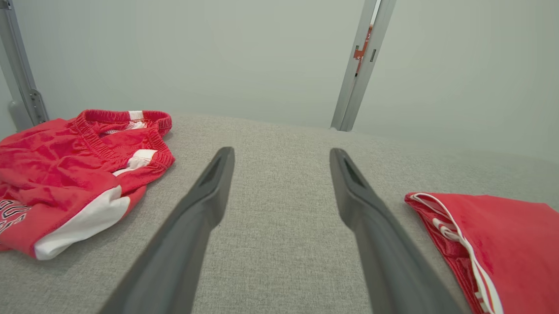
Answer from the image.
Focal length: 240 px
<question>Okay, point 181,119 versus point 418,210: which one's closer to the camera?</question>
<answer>Point 418,210</answer>
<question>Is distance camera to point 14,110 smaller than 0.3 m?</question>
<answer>Nope</answer>
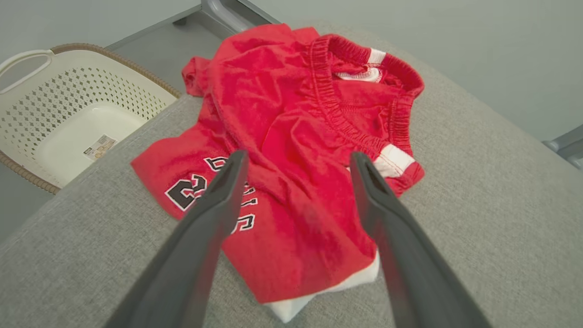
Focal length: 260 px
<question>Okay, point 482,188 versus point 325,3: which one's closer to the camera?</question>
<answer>Point 482,188</answer>
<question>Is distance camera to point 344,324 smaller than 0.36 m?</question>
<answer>Yep</answer>
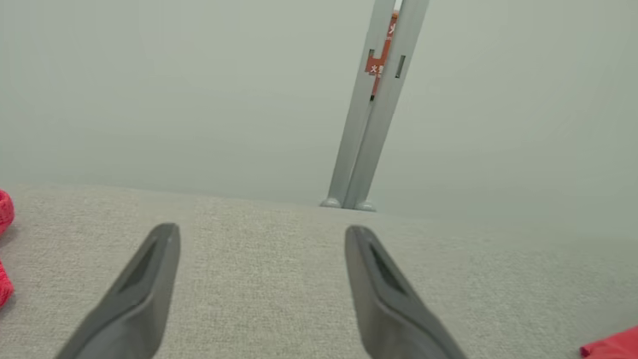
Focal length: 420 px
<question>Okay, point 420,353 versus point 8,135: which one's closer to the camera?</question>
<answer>Point 420,353</answer>
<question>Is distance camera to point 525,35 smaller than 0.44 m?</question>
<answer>Nope</answer>
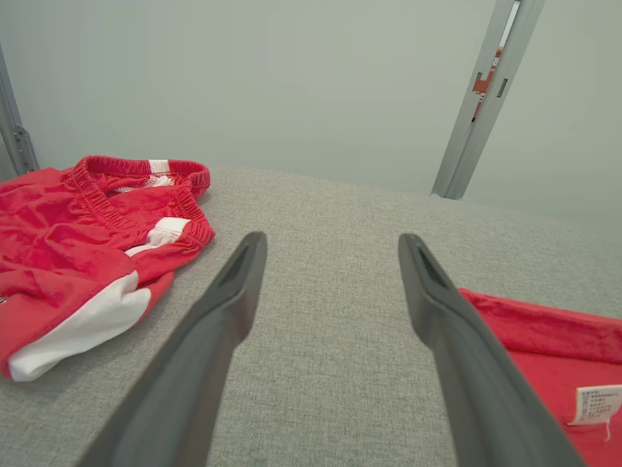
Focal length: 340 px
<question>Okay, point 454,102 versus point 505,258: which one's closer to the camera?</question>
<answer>Point 505,258</answer>
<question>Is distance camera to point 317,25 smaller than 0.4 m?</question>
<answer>Nope</answer>
